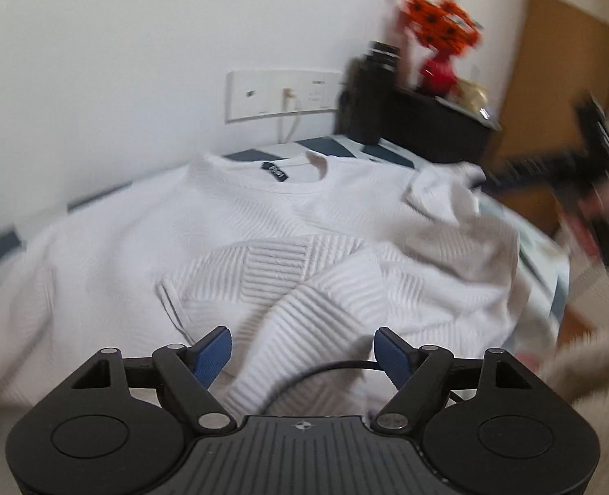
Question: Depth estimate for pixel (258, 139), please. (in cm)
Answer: 56.3 centimetres

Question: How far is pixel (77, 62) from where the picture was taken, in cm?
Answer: 25.9 centimetres

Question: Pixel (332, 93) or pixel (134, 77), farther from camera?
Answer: Pixel (332, 93)

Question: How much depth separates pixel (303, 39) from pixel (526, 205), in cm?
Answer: 102.0 centimetres

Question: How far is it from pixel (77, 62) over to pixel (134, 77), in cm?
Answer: 9.4 centimetres

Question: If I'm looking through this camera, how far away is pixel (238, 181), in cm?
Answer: 43.9 centimetres

